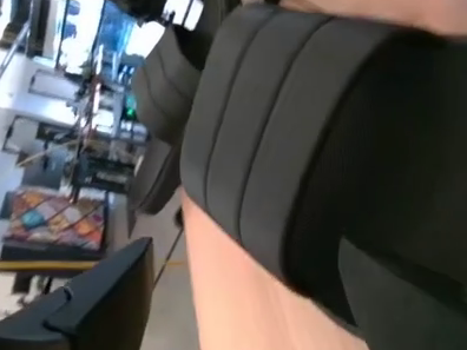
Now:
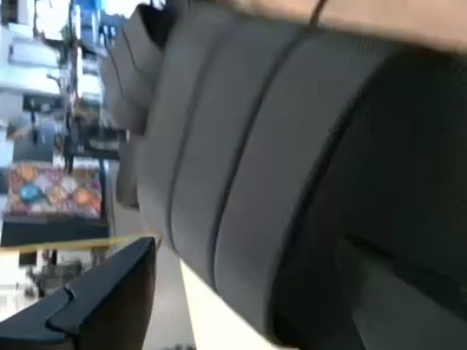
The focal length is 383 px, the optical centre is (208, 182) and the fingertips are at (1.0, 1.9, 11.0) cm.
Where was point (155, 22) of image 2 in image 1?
[185, 41]
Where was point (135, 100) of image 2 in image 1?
[164, 109]
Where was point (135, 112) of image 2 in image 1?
[163, 119]
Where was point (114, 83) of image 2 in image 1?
[145, 94]
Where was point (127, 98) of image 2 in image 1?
[156, 103]
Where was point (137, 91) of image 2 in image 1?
[165, 97]
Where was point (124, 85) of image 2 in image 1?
[155, 95]
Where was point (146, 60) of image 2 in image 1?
[176, 72]
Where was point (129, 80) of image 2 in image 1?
[159, 90]
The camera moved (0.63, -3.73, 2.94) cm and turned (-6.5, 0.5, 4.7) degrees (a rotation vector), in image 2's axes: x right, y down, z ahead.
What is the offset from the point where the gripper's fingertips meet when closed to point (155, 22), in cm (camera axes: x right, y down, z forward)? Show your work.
In image 1: (185, 41)
Lens distortion: small
Corrected for the turn = (185, 41) rotated by (6.5, -0.5, -4.7) degrees = (166, -8)
Parallax in y = -8 - 22 = -30 px
Pixels from centre = -8 - 182 = -190 px
Depth = (focal length · move down - pixels from centre · move ahead) / parallax = (383 · (-3.73) - (-190) · 2.94) / (-30) = (-1428.59 - (-558.6)) / (-30) = -869.99 / (-30) = 29.0 cm
Right of the camera = (x - centre x) · depth / focal length = (155 - 208) · 29.0 / 383 = -4.0 cm
Down from the camera = (y - centre y) · depth / focal length = (22 - 182) · 29.0 / 383 = -12.1 cm
From the fingertips = (right, down, depth) - fingertips = (-4.0, -12.1, 29.0) - (1.0, 1.9, 11.0) = (-5.0, -14.0, 18.0) cm
Is that point where the fingertips would close? no
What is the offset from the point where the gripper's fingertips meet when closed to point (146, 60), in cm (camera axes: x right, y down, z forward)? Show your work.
In image 1: (176, 72)
Lens distortion: small
Corrected for the turn = (176, 72) rotated by (6.5, -0.5, -4.7) degrees = (160, 26)
Parallax in y = 26 - 60 = -34 px
Pixels from centre = 26 - 182 = -156 px
Depth = (focal length · move down - pixels from centre · move ahead) / parallax = (383 · (-3.73) - (-156) · 2.94) / (-34) = (-1428.59 - (-458.64)) / (-34) = -969.95 / (-34) = 28.5 cm
Right of the camera = (x - centre x) · depth / focal length = (146 - 208) · 28.5 / 383 = -4.6 cm
Down from the camera = (y - centre y) · depth / focal length = (60 - 182) · 28.5 / 383 = -9.1 cm
From the fingertips = (right, down, depth) - fingertips = (-4.6, -9.1, 28.5) - (1.0, 1.9, 11.0) = (-5.6, -11.0, 17.5) cm
Is that point where the fingertips would close? no
